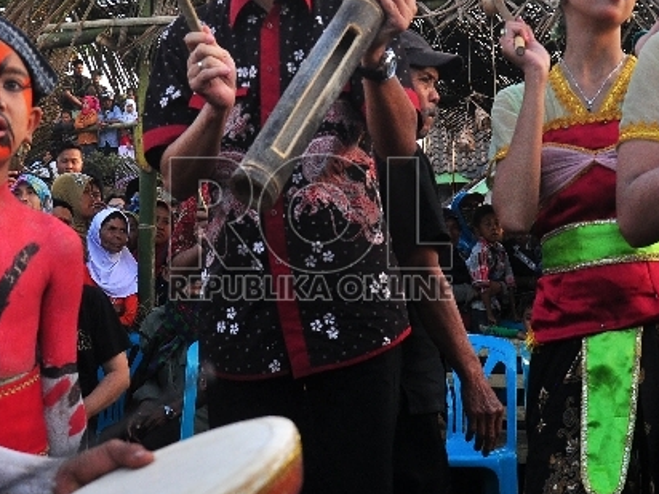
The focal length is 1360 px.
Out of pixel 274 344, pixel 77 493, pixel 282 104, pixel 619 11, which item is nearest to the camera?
pixel 77 493

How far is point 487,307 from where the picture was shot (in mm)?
9888

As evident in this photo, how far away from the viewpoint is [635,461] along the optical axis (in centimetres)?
370

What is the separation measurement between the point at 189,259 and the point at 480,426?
1.22 m

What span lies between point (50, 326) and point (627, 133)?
1.61m

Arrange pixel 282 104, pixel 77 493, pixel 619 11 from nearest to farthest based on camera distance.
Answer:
pixel 77 493
pixel 282 104
pixel 619 11

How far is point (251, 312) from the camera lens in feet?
11.3

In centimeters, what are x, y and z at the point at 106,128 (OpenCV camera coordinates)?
(-221, -117, 1343)

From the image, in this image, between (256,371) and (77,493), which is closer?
(77,493)

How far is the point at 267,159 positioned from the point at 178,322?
11.1ft

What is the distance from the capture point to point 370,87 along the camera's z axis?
3.33 metres

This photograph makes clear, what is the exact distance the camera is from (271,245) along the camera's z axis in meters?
3.44

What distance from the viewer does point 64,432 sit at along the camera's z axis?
11.8 ft

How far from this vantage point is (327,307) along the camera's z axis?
3.42 metres

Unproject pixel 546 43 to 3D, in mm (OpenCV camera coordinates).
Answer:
(1696, -1590, 10635)

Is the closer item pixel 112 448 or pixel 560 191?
pixel 112 448

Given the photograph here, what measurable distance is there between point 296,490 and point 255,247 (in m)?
1.67

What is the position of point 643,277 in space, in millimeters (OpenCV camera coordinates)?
(891, 86, 3862)

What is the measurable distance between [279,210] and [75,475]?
1571mm

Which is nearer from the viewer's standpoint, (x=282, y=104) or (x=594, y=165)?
(x=282, y=104)

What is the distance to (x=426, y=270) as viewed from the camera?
14.1 feet

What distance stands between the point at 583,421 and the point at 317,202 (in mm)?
1003

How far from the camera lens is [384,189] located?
3.88 metres
